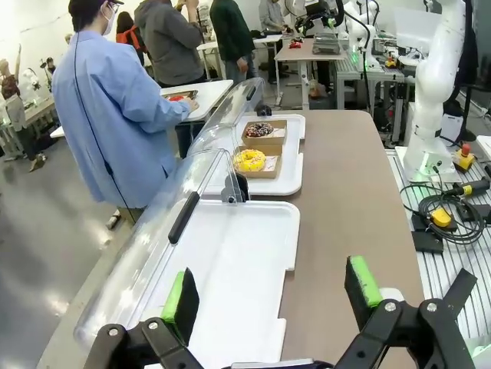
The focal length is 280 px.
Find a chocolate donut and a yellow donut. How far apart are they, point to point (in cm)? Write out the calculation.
Chocolate donut: pixel (260, 129), depth ≈ 89.1 cm
Yellow donut: pixel (249, 161), depth ≈ 75.2 cm
Offset in the image plane ≈ 12.3 cm
Depth offset = 89.1 - 75.2 = 13.9 cm
Straight-line distance = √(offset in the image plane² + depth offset²) = √(12.3² + 13.9²) = 18.6 cm
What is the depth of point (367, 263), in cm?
48.9
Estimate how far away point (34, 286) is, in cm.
162.6
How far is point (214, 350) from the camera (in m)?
0.391
